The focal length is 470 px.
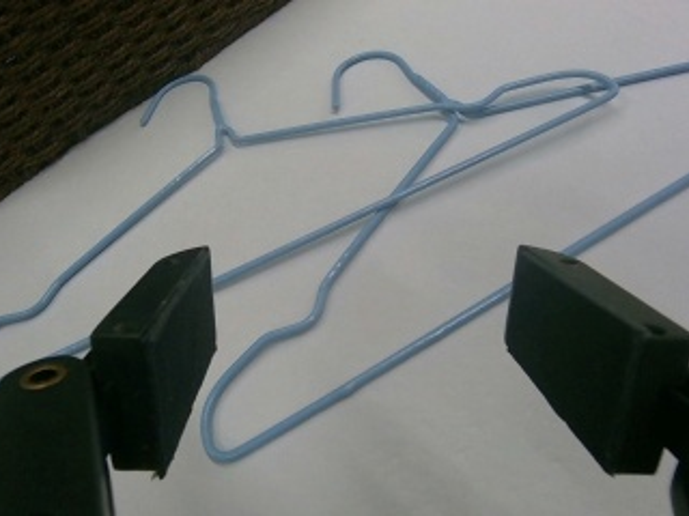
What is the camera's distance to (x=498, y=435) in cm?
17.9

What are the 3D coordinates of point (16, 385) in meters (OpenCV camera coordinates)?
(-0.045, 0.017, 0.061)

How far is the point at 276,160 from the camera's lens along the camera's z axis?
28.4cm

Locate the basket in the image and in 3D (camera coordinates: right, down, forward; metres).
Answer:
[24, 74], at (-0.202, -0.117, 0.282)

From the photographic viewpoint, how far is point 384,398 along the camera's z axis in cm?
19.3

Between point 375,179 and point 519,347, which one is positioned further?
point 375,179

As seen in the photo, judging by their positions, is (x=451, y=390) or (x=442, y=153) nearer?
(x=451, y=390)

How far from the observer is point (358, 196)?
0.842 ft

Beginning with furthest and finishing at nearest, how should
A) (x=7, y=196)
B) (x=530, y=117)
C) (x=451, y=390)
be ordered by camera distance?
(x=7, y=196) > (x=530, y=117) > (x=451, y=390)

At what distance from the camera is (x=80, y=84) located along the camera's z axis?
1.008ft

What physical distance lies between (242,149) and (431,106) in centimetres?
11.9

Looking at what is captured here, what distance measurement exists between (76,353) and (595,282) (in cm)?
23.7

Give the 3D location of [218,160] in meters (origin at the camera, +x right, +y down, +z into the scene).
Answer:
(-0.080, -0.062, 0.293)

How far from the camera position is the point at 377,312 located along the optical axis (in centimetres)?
21.6

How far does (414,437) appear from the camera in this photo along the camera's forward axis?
183 millimetres

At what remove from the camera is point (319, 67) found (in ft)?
1.076

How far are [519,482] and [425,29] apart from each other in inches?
11.41

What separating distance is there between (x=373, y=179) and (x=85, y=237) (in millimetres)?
178
